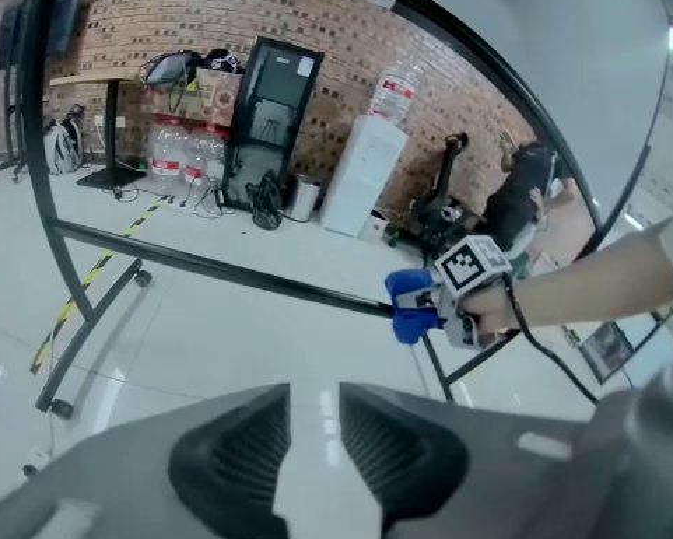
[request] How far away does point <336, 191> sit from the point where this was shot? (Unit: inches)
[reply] 55.1 in
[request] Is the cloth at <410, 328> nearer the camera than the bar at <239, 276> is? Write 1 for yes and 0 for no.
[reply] 0
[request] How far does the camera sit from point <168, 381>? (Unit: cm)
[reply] 41.2 cm
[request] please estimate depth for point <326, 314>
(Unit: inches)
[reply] 34.6 in
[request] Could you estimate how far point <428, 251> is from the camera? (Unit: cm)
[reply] 179.3 cm
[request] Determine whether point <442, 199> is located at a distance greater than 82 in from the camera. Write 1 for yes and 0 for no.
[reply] 0
